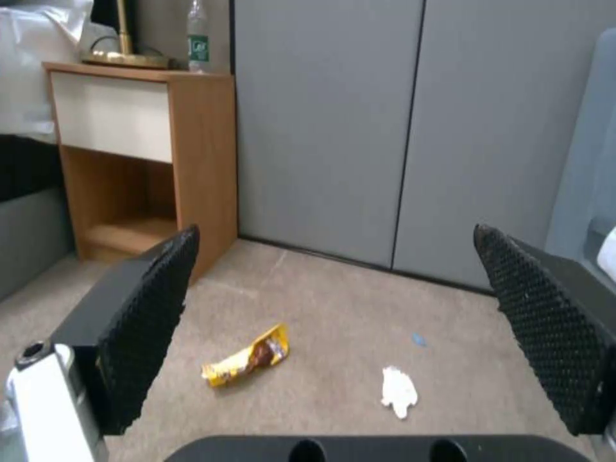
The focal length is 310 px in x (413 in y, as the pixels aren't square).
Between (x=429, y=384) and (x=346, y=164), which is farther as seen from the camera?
(x=346, y=164)

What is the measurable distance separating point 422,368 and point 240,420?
40.2 centimetres

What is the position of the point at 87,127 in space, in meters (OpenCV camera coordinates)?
(-0.593, -0.209, 0.840)

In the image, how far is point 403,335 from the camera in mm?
790

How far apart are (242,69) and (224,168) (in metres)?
0.245

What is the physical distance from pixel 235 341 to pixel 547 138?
0.871 metres

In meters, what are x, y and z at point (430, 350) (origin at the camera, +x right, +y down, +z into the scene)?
(0.293, 0.215, 0.748)

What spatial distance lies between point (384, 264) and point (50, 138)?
40.09 inches

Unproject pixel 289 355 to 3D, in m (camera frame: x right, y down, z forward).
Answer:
(-0.044, 0.211, 0.712)

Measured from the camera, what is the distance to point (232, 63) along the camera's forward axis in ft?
3.326

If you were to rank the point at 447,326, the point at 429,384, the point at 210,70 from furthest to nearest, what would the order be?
1. the point at 210,70
2. the point at 447,326
3. the point at 429,384

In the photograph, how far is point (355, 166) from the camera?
0.979m

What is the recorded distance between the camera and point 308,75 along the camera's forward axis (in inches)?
37.26

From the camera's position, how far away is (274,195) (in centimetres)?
110.0

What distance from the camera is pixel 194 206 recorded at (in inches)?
35.36

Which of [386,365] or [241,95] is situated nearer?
[386,365]

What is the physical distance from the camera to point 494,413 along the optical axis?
0.614 meters

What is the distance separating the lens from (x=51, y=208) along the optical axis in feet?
3.047

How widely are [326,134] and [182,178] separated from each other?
436 millimetres

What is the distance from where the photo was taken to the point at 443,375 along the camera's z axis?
2.251 feet

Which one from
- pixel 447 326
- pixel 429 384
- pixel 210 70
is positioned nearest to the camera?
pixel 429 384

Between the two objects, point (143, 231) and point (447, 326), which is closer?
point (447, 326)

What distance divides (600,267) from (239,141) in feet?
3.240
